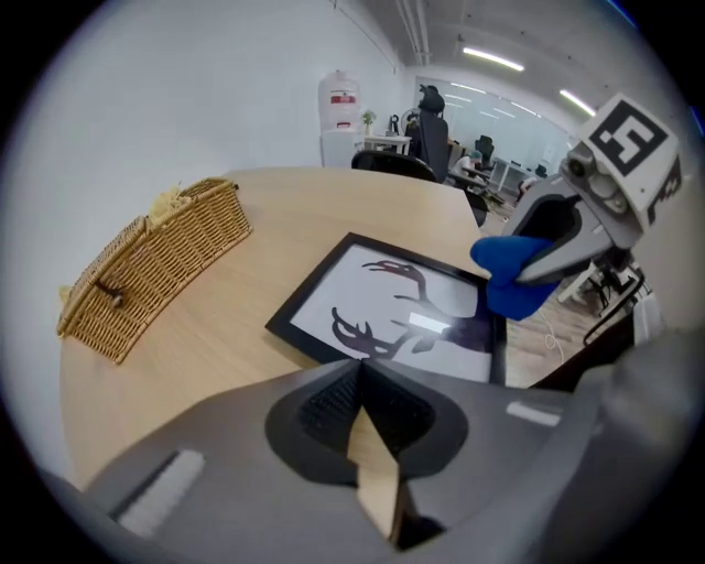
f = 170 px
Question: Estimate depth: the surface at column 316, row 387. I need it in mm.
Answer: about 66 mm

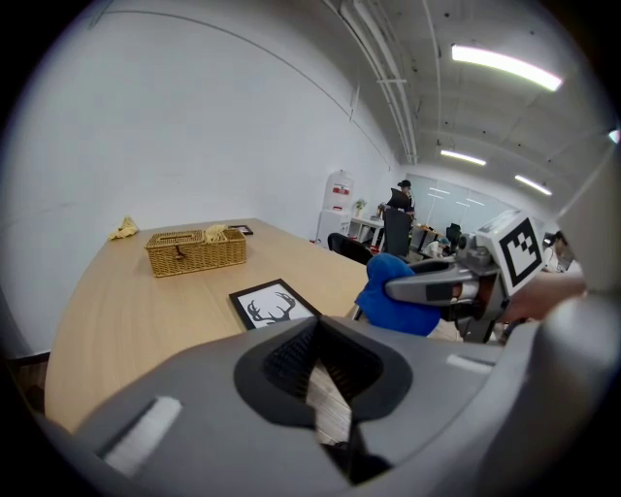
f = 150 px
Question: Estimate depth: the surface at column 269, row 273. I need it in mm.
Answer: about 447 mm

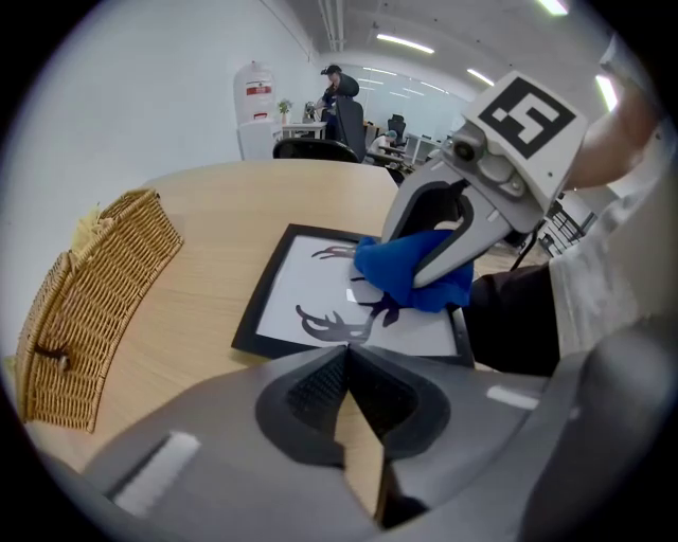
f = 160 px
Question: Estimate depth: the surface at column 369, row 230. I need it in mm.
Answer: about 225 mm

